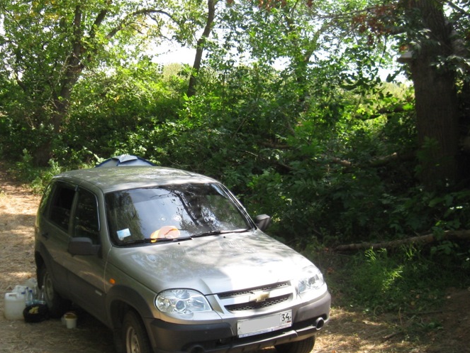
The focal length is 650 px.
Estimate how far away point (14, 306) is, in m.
7.660
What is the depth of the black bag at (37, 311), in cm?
750.4
